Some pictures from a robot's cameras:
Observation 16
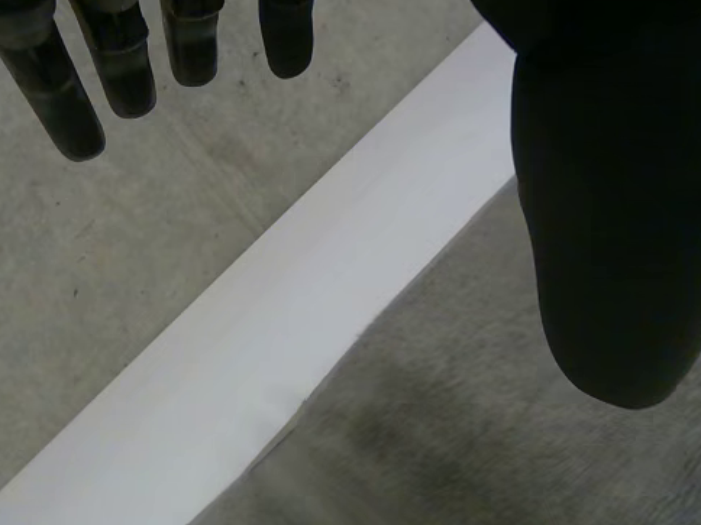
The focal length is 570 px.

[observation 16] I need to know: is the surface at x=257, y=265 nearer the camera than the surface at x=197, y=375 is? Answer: no
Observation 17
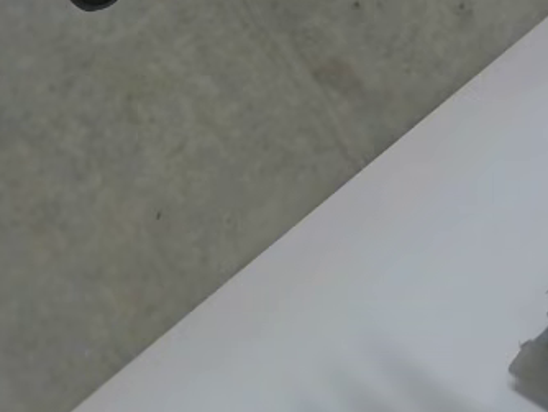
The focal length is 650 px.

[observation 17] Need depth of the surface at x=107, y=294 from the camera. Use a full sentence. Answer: By my estimate, the surface at x=107, y=294 is 67.0 cm from the camera.
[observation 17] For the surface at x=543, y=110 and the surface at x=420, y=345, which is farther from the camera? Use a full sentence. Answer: Checking the surface at x=543, y=110 against the surface at x=420, y=345, the farther from the camera turns out to be the surface at x=543, y=110.
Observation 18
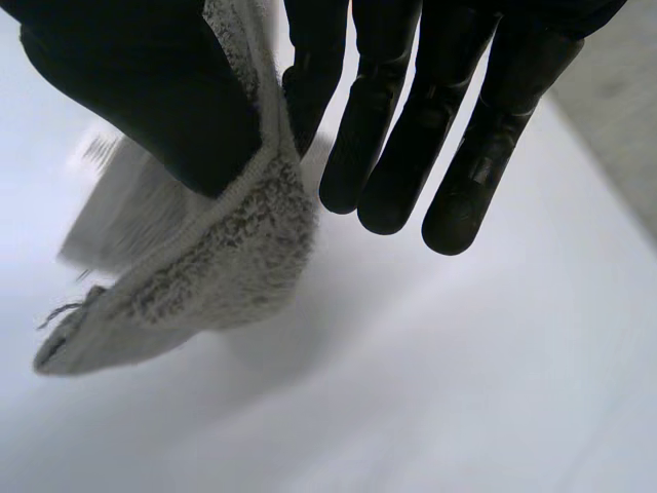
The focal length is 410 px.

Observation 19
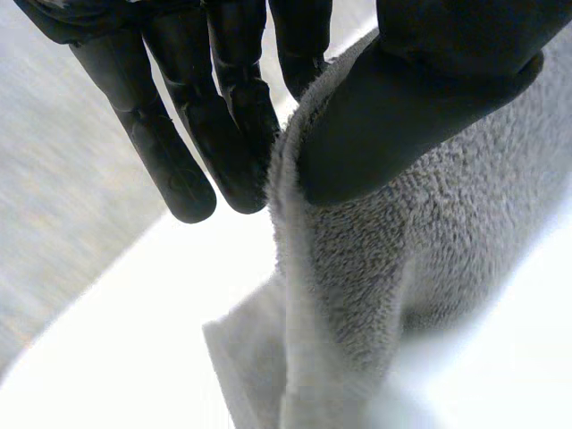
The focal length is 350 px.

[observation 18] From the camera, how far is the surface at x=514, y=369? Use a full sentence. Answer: Along the camera's viewing axis, the surface at x=514, y=369 is 40.1 cm out.
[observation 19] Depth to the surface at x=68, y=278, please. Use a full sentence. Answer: From where the picture was taken, the surface at x=68, y=278 is about 63.7 cm away.
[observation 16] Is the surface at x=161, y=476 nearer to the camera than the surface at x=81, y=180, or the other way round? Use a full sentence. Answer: Comparing the surface at x=81, y=180 and the surface at x=161, y=476, the smaller distance from the camera belongs to the surface at x=161, y=476.
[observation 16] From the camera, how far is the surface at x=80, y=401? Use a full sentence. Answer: The estimated depth of the surface at x=80, y=401 from the camera is 60.4 cm.
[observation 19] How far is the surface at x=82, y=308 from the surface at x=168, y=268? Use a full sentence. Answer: The straight-line distance between the surface at x=82, y=308 and the surface at x=168, y=268 is 19.4 cm.
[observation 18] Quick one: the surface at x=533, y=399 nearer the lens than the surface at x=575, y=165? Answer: yes
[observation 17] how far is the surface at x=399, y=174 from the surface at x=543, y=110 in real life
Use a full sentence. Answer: Measured point to point, the surface at x=543, y=110 and the surface at x=399, y=174 are 15.8 cm apart.
